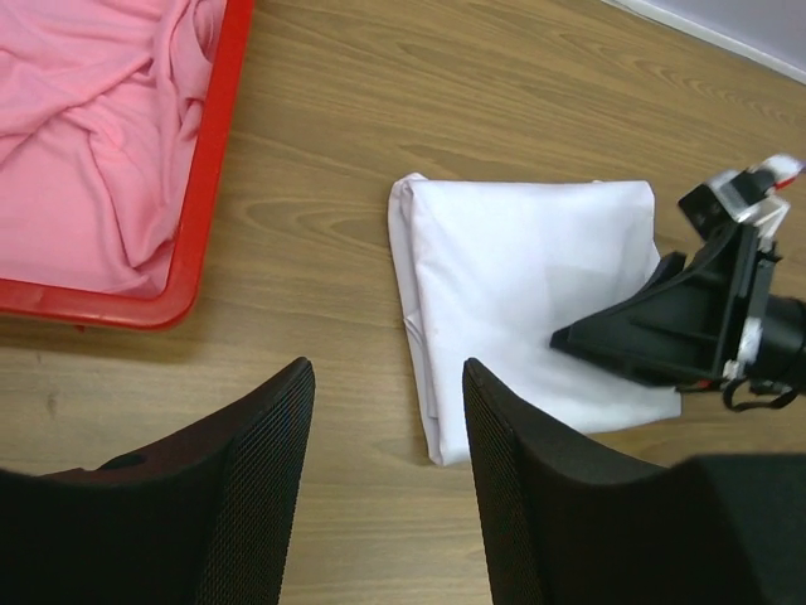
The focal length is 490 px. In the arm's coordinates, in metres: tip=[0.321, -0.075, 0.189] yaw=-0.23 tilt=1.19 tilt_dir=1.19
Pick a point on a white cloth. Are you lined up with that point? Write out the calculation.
White cloth: pixel (501, 264)
Where the gripper would land if lowered straight down: (297, 414)
Gap right in the image ~ 0.137 m
Gap up in the image ~ 0.109 m
Image right, in the arm's axes = (cos(yaw), sin(yaw)) = (cos(-0.23), sin(-0.23)) = (0.974, -0.228)
Image up, in the arm's axes = (-sin(yaw), cos(yaw)) = (0.228, 0.974)
Move = gap right * image right + gap up * image up = 0.137 * (0.974, -0.228) + 0.109 * (0.228, 0.974) = (0.158, 0.075) m
New position = tip + move = (0.321, -0.075) + (0.158, 0.075) = (0.479, 0.000) m
Length of the move = sqrt(0.158**2 + 0.075**2) = 0.175 m
Lined up (within 0.02 m)? 0.175 >= 0.02, so no
